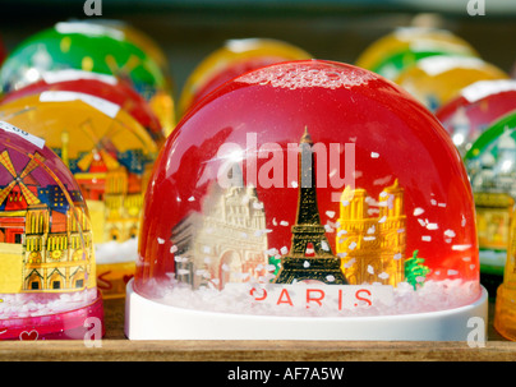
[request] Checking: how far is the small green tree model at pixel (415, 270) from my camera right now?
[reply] 0.23 m
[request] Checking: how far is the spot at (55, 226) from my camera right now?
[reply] 0.23 m
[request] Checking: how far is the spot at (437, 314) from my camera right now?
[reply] 0.22 m
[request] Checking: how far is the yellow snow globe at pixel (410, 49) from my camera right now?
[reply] 0.52 m
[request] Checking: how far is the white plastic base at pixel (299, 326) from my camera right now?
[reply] 0.22 m
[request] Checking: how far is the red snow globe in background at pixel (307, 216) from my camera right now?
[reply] 0.22 m
